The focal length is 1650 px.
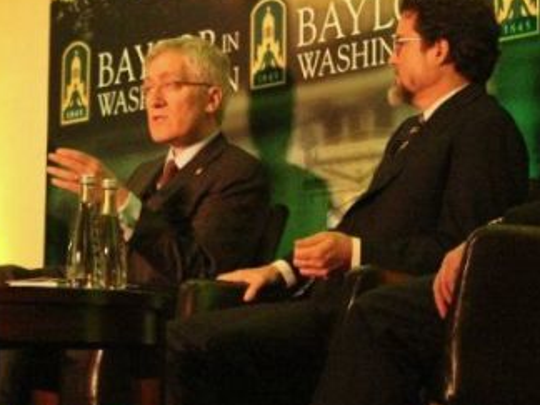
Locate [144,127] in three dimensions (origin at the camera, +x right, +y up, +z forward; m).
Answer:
(-0.40, 0.24, 5.30)

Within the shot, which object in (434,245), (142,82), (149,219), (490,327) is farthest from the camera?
(142,82)

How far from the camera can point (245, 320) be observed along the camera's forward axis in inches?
142

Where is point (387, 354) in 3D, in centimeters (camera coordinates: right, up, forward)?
(21, -27, 289)

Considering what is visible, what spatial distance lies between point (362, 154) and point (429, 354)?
5.73ft

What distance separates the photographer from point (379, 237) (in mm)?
3680

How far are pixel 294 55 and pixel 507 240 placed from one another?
7.35 ft

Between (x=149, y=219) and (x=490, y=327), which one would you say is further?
(x=149, y=219)

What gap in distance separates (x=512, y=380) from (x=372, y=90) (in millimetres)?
1998

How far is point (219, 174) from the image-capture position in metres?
4.34

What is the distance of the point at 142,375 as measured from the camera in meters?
3.13

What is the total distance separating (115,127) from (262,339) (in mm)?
1941

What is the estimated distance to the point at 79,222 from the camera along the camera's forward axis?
10.5ft

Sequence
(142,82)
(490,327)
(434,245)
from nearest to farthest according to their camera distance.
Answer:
1. (490,327)
2. (434,245)
3. (142,82)

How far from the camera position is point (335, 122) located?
4.69 meters

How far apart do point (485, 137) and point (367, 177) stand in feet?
3.15

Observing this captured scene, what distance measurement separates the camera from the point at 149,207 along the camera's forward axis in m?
4.35

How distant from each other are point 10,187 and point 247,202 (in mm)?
1724

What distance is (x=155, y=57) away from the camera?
456 centimetres

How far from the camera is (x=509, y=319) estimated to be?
8.88 ft

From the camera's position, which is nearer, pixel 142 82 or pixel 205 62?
pixel 205 62

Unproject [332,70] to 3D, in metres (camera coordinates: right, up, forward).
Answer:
(0.18, 0.38, 4.72)

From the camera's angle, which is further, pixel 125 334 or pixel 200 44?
pixel 200 44
